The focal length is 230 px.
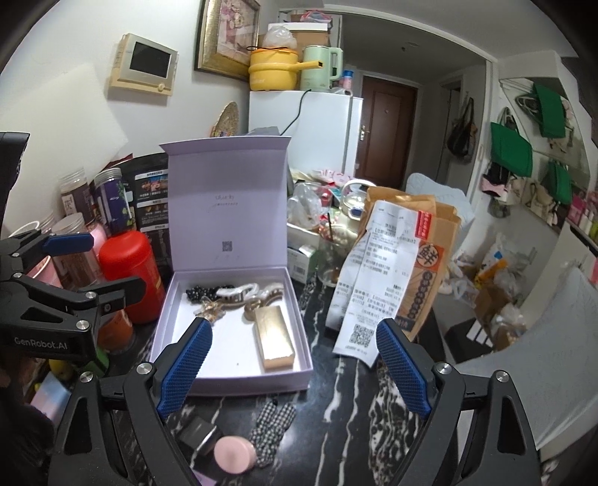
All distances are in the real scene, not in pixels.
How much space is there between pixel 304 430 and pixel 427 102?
152.60 inches

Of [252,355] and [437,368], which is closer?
[437,368]

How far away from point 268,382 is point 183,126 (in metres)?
0.778

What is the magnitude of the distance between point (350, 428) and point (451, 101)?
10.932 ft

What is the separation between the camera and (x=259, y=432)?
218 millimetres

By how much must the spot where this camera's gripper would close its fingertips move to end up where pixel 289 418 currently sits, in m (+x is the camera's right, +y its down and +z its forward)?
(-0.008, 0.173, 0.114)

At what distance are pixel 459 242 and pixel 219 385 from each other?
619 mm

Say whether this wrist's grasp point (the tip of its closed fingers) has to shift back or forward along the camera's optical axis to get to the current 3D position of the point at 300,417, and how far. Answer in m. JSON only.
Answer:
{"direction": "forward", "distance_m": 0.129}

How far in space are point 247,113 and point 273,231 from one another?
3.251 feet

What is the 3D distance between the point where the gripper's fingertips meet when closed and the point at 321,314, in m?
0.309

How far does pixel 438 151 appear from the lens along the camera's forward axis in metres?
2.406

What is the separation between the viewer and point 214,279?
42.8 centimetres

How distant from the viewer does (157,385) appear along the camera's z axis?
6.2 centimetres

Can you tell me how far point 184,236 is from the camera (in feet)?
1.292

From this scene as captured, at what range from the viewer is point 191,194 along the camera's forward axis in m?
0.381

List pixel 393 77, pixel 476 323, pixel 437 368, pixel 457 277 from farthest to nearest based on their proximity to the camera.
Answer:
pixel 393 77 → pixel 457 277 → pixel 476 323 → pixel 437 368

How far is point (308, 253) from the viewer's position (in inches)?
18.27

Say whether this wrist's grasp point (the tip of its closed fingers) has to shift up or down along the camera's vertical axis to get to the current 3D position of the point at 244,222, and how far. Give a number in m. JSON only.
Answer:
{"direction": "up", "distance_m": 0.096}

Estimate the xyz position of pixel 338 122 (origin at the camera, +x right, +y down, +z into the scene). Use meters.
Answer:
(0.192, -0.581, 0.872)

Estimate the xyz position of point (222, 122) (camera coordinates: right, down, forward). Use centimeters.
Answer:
(-21.0, -39.1, 57.3)

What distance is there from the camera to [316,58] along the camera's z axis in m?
0.750

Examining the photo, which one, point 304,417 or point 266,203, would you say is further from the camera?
point 266,203

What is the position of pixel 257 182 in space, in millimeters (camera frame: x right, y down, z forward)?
(-67, -133, 400)

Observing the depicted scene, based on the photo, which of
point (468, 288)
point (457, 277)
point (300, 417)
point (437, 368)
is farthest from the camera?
point (457, 277)

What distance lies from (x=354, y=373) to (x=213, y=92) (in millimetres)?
1023

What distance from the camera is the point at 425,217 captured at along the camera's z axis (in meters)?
0.270

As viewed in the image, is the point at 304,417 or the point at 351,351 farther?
the point at 351,351
